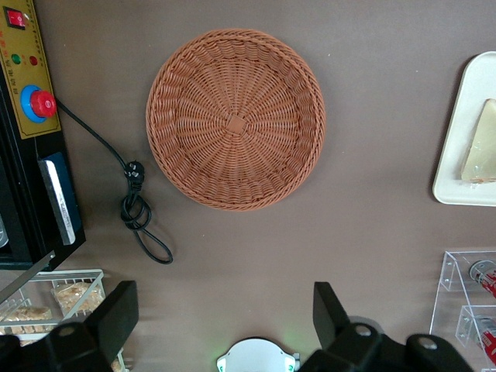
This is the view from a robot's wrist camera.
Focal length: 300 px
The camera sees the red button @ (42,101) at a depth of 468 millimeters.
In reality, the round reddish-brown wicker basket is 289 millimeters wide.
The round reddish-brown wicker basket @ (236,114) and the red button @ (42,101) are 308 millimeters apart.
